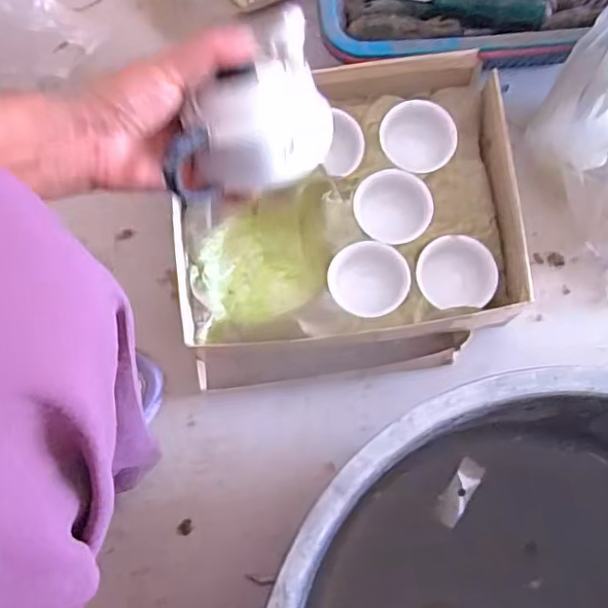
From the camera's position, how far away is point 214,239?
488 millimetres

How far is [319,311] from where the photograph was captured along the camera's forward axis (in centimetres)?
47.2

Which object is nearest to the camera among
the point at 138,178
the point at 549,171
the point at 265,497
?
the point at 138,178

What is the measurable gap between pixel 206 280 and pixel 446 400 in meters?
0.217

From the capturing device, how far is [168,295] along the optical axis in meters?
0.519

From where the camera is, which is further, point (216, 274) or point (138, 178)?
point (216, 274)

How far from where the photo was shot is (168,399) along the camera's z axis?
0.499 m

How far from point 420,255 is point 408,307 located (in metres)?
0.047

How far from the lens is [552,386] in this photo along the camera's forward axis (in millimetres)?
370

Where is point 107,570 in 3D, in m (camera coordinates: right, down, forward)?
(-0.155, 0.211, 0.475)

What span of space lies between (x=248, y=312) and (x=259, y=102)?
20.1cm

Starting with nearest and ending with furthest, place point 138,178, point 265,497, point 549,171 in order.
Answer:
point 138,178 < point 265,497 < point 549,171

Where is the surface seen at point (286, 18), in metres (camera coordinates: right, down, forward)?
(-0.011, -0.182, 0.383)

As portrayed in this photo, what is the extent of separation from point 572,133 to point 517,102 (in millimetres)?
111

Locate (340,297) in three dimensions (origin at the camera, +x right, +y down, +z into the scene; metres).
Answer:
(0.030, -0.005, 0.482)

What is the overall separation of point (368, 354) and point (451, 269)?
0.119m

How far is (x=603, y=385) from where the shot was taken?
14.59 inches

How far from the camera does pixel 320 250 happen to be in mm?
496

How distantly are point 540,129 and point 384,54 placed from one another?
16.2 centimetres

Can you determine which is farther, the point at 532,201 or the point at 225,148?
the point at 532,201

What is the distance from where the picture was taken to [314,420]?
1.640 feet

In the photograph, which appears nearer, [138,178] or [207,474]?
[138,178]

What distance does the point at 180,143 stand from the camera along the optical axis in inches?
13.54
